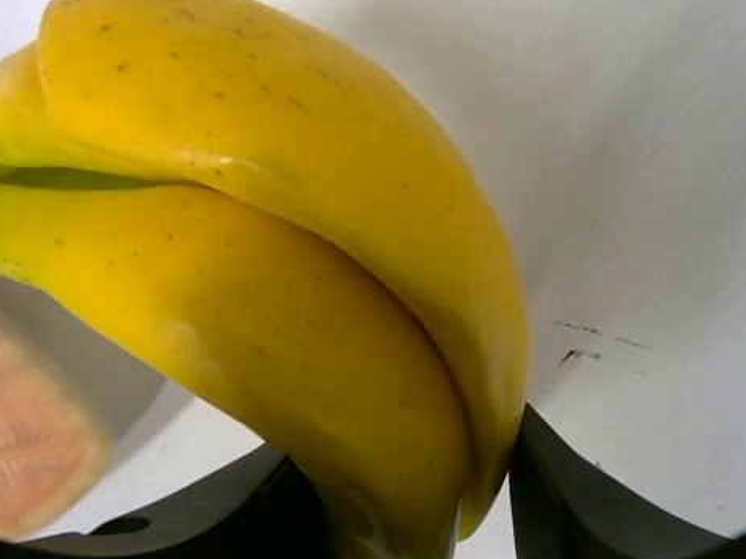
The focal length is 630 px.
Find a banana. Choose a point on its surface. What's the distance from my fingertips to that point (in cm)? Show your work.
Where the fingertips would meet: pixel (423, 412), depth ≈ 14.9 cm
Banana: pixel (324, 284), depth ≈ 8.1 cm
Forward = object depth − fingertip depth = 8.1 − 14.9 = -6.8 cm
Right of the fingertips ≈ -1.0 cm
Down from the fingertips ≈ -2.4 cm
Distance = √(forward² + right² + down²) = √((-6.8)² + (-1.0)² + (-2.4)²) = 7.3 cm
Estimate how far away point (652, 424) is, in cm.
24.2
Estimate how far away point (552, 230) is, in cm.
20.0
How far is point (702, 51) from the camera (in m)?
0.171
